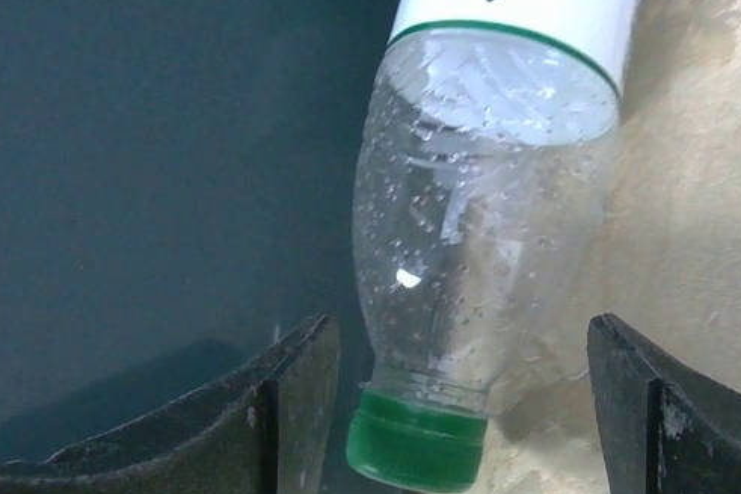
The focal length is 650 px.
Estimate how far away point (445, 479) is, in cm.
14.0
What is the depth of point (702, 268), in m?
0.142
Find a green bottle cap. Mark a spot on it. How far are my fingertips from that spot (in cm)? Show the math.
Where the fingertips would meet: at (462, 326), depth: about 15.0 cm
Green bottle cap: at (415, 443), depth: about 13.9 cm
Forward = object depth - fingertip depth = 13.9 - 15.0 = -1.1 cm
Right of the fingertips: about -1.0 cm
Down from the fingertips: about 2.4 cm
Straight-line distance = sqrt(forward^2 + right^2 + down^2) = sqrt((-1.1)^2 + (-1.0)^2 + 2.4^2) = 2.8 cm
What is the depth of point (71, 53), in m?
0.139
